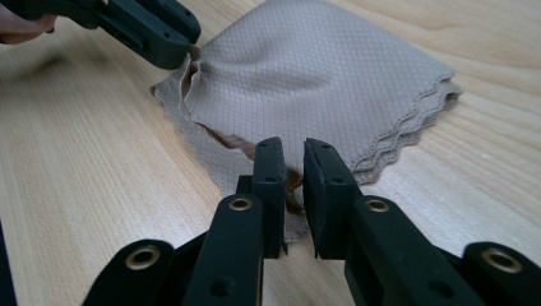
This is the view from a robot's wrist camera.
estimated depth of the spot at (295, 109) (centimetres) ... 15.0
camera-nearest of the spot at (59, 235) and the spot at (337, 194) ... spot at (337, 194)
measured depth of the spot at (175, 50) (centimetres) ... 14.5
viewer distance to the spot at (451, 119) (centimetres) ... 13.2
est. distance the spot at (33, 128) to the spot at (337, 194) (centimetres) ... 21.1
